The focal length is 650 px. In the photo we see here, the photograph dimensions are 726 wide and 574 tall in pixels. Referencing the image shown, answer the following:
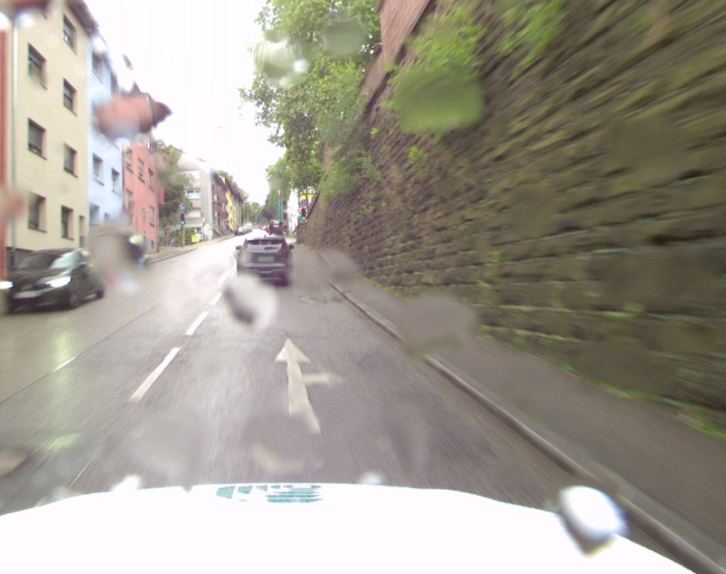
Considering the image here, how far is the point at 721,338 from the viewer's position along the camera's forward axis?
5.19 metres

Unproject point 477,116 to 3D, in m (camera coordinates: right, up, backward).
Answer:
(1.90, 2.99, -11.64)

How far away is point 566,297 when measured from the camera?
750 cm

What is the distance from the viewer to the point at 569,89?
814 cm

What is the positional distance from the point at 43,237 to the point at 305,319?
15546mm

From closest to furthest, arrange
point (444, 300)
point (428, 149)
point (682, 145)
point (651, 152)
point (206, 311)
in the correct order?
point (682, 145)
point (651, 152)
point (444, 300)
point (206, 311)
point (428, 149)

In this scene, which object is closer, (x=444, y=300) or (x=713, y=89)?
(x=713, y=89)

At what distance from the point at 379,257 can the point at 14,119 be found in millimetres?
13167

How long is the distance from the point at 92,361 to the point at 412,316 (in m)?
5.94

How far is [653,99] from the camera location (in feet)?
21.0

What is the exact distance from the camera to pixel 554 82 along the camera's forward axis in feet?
28.4

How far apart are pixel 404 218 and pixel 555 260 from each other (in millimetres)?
8895

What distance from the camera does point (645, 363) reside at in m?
6.04

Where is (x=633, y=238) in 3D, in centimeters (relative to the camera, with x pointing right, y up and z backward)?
(243, 47, -647)

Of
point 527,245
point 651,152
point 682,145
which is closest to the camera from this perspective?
point 682,145

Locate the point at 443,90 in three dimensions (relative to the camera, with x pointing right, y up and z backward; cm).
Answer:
(138, 362, -1216)

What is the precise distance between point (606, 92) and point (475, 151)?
4226mm

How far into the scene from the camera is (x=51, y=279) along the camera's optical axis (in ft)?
46.8

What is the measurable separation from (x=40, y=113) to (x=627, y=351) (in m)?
23.2

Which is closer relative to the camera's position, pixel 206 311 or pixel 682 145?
pixel 682 145

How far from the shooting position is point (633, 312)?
6.34 meters

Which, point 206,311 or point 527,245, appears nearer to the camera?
point 527,245

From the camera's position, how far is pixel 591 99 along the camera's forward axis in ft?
24.8
